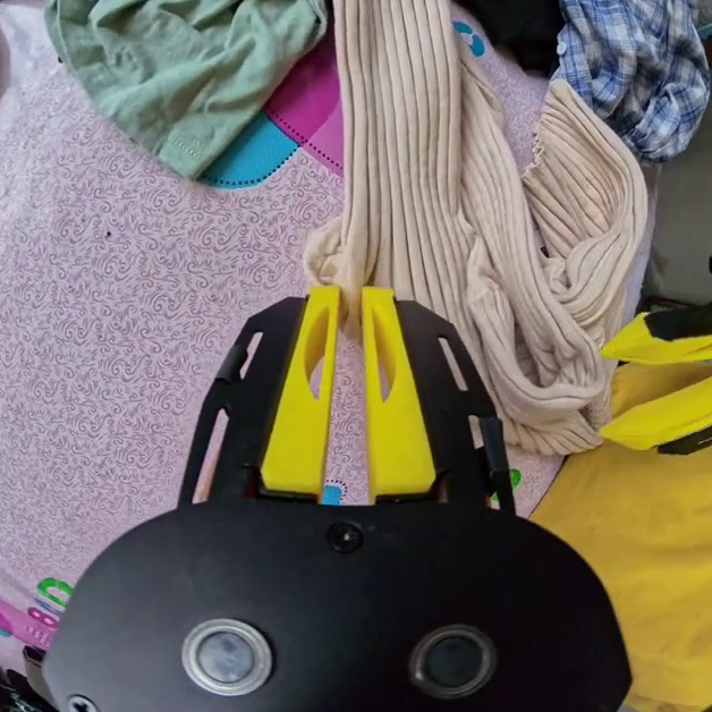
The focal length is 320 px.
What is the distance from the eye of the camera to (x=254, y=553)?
0.050 meters

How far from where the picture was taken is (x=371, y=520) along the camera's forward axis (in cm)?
5.7

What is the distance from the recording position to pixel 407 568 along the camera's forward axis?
50 millimetres

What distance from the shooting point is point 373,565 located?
0.166 ft

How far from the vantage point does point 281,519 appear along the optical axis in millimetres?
55

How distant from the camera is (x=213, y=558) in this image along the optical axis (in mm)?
48

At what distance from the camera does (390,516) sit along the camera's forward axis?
0.189 feet

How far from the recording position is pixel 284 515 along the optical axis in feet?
0.184
